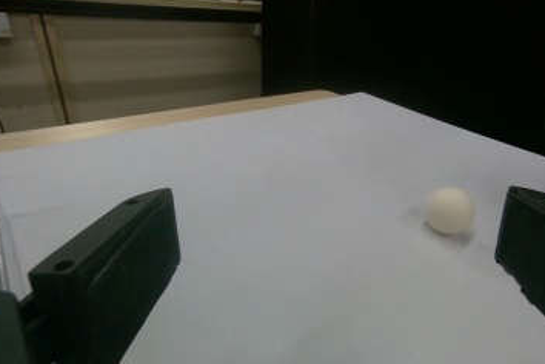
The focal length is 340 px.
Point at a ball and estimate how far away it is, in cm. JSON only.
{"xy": [448, 208], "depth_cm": 27.1}
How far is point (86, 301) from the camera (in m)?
0.056
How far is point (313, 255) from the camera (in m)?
0.251
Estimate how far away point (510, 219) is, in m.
0.079
